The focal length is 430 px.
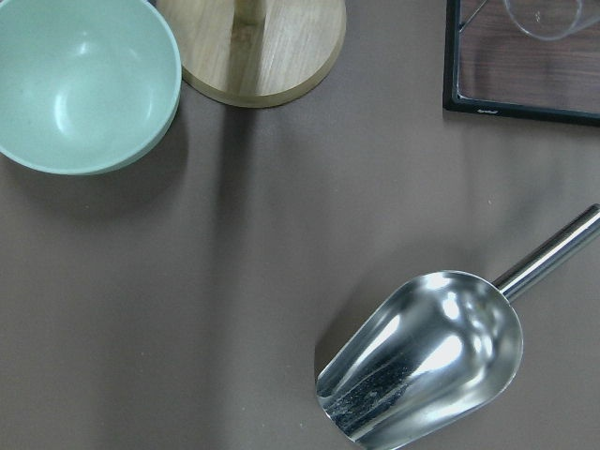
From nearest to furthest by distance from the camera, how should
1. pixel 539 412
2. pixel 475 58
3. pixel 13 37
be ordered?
pixel 13 37
pixel 539 412
pixel 475 58

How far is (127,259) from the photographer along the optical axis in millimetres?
321

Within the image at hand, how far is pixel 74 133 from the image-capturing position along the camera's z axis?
321 mm

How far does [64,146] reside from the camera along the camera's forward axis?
1.027 ft

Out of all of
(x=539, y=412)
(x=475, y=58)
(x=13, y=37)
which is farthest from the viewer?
(x=475, y=58)

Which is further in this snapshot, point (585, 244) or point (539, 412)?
point (539, 412)

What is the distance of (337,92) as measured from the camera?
349mm

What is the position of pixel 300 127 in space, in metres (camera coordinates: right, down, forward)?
(-0.001, -0.076, 0.343)

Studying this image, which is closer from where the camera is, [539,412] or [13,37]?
[13,37]

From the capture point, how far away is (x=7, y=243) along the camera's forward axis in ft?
1.036

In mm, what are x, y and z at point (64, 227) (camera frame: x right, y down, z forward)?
(-175, 3, 320)

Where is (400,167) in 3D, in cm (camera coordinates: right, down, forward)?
(7.9, -4.5, 34.6)

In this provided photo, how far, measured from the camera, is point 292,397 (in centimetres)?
31.9

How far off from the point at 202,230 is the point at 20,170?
0.469 ft

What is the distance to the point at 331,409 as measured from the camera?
314 mm

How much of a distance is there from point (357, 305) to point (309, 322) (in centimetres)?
3.9

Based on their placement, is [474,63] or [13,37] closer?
[13,37]

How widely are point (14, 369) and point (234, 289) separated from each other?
164 millimetres

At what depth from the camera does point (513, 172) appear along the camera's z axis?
1.155 ft

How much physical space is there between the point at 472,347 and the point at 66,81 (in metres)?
0.356

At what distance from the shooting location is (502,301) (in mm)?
290

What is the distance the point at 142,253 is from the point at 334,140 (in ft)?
0.561

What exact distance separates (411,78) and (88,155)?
257 mm
